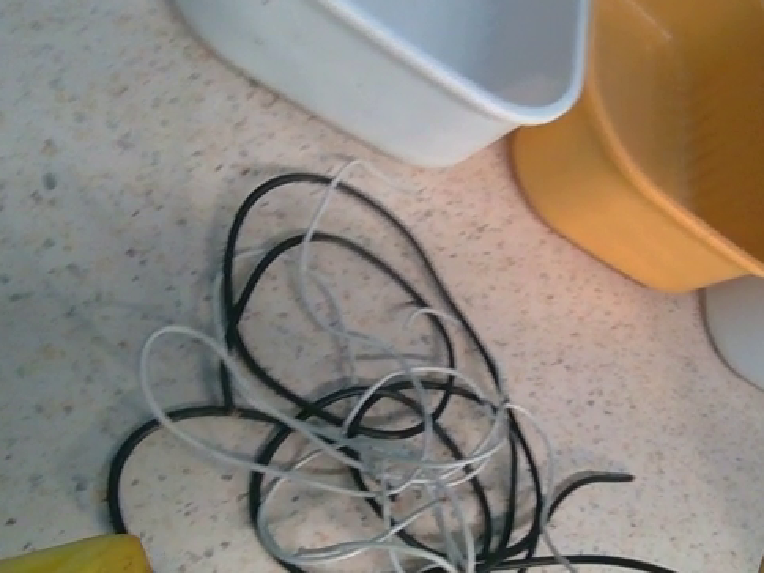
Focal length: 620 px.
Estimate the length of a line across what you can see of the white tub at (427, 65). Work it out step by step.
Actual span ~ 13.0 cm
Edges: (243, 69), (583, 69)
Apparent span = 583 - 243 = 340 px
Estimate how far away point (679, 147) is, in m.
0.404
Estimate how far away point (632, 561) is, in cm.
27.9
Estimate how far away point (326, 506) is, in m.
0.204
